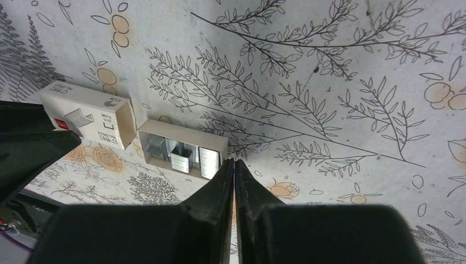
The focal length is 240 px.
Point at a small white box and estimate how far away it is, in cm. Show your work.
Position in the image: (86, 111)
Endpoints: (41, 102), (135, 126)
Apparent span = √((135 - 41)² + (126 - 102)²) = 97 px
Actual span ≈ 5.8 cm
Distance from the camera = focal length · actual span / apparent span = 240 · 5.8 / 97 = 14.4 cm
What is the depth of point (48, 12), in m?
0.127
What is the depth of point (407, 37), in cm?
9.1
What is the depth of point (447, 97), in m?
0.100
